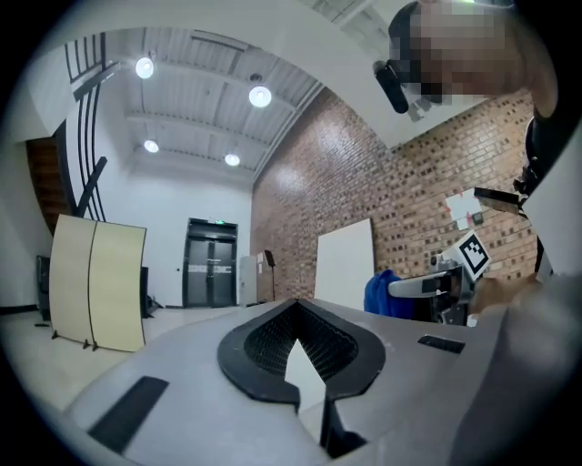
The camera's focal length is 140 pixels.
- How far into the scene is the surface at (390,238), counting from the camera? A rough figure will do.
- 133cm.
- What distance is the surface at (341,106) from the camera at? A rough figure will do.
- 206cm.
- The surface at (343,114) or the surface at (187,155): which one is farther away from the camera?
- The surface at (187,155).
